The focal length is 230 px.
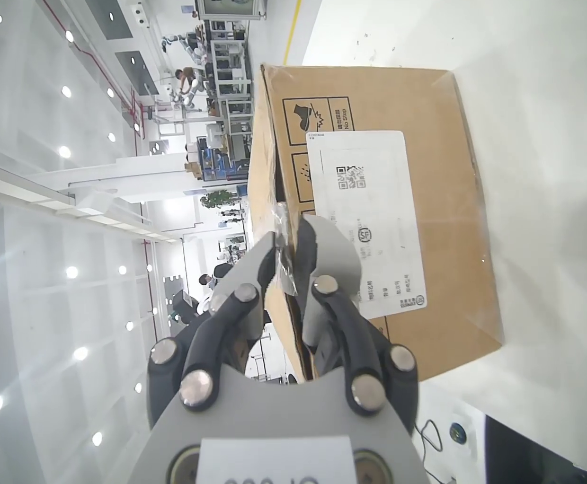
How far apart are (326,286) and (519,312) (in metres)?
0.178

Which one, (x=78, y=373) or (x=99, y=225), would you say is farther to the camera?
(x=99, y=225)

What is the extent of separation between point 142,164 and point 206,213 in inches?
91.93

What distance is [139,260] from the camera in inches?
247.37

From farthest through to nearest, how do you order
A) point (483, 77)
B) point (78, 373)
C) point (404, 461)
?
point (78, 373), point (483, 77), point (404, 461)

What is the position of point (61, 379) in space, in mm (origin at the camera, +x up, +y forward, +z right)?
(-2288, 3348, -3820)

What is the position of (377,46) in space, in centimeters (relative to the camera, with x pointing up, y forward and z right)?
(23.2, 24.9, 9.9)

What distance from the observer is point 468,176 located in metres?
0.174

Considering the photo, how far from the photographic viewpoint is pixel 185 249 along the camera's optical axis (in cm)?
706.2

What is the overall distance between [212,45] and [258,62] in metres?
1.239

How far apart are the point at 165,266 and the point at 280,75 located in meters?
8.015

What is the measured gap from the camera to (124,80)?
521.0 cm

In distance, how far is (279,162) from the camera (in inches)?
5.92

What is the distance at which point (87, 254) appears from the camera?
446.8 centimetres

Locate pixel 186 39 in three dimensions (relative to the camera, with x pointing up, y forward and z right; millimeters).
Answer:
(4259, 4292, -2253)

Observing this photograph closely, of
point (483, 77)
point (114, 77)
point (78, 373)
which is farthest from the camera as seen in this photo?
point (114, 77)

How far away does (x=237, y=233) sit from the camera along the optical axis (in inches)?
278.30

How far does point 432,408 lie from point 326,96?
1446 mm

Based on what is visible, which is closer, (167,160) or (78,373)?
(78,373)

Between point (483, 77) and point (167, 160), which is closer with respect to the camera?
point (483, 77)

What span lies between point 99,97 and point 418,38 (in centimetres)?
713.6

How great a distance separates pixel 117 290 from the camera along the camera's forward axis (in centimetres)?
515.5

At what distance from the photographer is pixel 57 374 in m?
3.283
